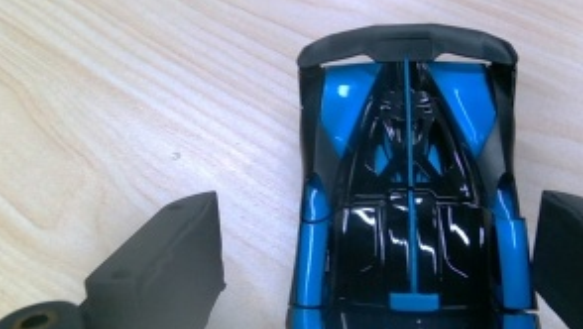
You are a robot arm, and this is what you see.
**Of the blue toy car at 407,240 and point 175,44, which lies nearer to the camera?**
the blue toy car at 407,240

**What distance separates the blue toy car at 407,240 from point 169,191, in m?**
0.103 m

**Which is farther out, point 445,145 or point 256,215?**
point 256,215

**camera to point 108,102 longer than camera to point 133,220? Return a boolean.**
true

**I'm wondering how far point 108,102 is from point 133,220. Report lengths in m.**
0.058 m

